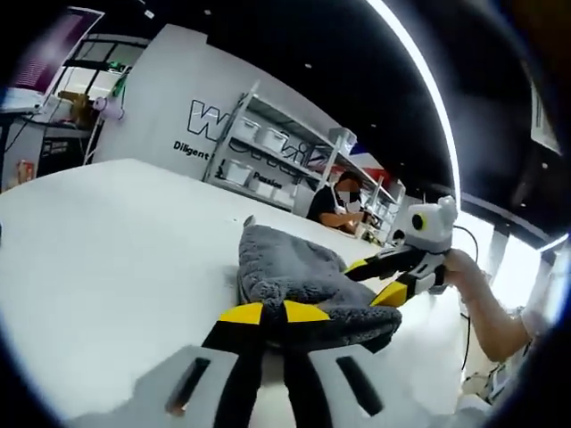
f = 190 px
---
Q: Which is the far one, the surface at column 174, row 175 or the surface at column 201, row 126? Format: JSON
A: {"value": "surface at column 201, row 126"}
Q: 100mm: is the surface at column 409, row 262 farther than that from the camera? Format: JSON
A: {"value": true}
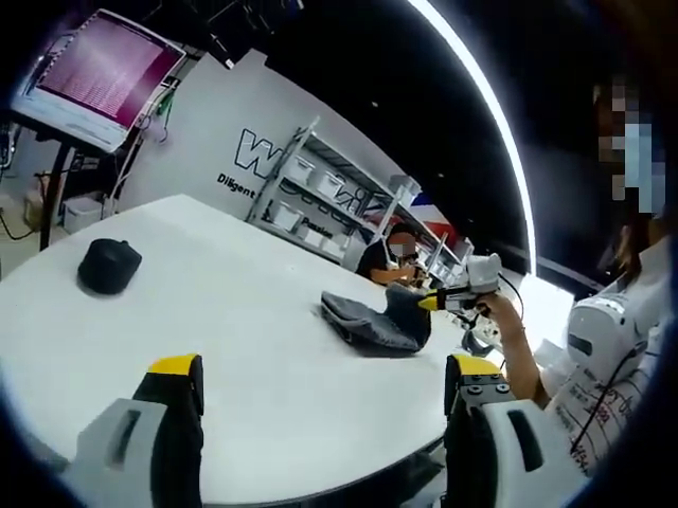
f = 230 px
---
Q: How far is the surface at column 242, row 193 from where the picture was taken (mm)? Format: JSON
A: {"value_mm": 2494}
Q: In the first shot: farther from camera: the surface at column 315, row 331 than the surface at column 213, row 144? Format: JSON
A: {"value": false}
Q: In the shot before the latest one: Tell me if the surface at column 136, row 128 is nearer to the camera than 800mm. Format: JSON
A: {"value": false}
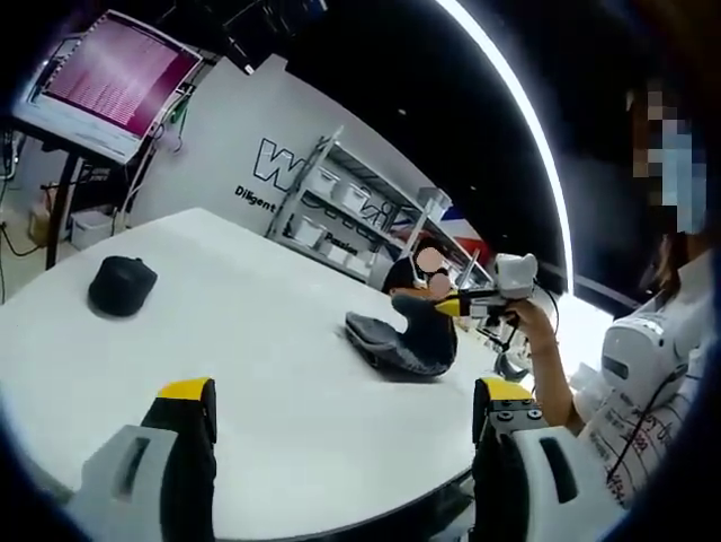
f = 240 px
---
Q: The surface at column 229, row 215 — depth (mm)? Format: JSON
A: {"value_mm": 2354}
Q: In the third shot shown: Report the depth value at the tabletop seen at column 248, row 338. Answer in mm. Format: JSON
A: {"value_mm": 249}
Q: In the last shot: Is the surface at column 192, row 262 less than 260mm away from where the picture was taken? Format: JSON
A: {"value": false}
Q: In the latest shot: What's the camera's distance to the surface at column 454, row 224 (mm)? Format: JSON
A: {"value_mm": 4505}
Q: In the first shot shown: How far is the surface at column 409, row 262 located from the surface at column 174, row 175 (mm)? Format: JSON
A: {"value_mm": 961}
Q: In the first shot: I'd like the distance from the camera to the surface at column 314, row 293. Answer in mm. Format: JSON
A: {"value_mm": 158}
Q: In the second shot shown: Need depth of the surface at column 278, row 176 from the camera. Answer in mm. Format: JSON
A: {"value_mm": 2526}
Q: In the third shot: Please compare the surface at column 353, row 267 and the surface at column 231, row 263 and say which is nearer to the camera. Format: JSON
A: {"value": "surface at column 231, row 263"}
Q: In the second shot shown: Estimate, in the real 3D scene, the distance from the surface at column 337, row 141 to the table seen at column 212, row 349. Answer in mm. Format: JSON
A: {"value_mm": 3352}
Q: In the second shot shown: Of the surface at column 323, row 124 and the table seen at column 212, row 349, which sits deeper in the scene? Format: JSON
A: {"value": "surface at column 323, row 124"}
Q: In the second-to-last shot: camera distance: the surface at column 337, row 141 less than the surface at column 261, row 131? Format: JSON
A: {"value": false}
